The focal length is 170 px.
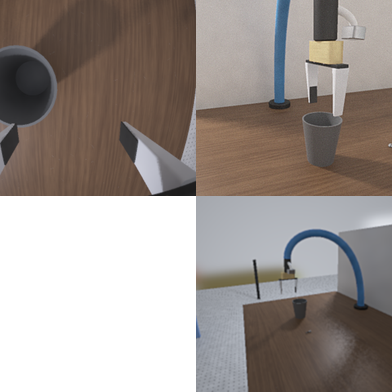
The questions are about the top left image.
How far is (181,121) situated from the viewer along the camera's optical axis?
13.44 inches

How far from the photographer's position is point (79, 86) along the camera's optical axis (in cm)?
27.8

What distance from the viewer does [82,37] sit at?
262 mm

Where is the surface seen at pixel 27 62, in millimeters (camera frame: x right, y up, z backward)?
(-113, 56, -248)

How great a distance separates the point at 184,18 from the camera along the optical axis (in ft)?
0.965

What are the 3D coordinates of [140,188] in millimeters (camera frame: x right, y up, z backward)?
(110, -222, -363)

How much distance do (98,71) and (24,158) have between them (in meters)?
0.215

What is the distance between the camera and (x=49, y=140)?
0.948 ft

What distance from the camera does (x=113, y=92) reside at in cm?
29.3

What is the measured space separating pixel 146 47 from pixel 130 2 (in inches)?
3.42

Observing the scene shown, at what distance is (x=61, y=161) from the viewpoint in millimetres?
303

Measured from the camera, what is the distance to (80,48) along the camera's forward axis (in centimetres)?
26.5

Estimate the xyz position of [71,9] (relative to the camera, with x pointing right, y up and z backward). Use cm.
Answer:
(-4.1, 14.6, -24.8)

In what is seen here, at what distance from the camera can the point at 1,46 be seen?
0.773ft

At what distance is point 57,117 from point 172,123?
0.238 meters
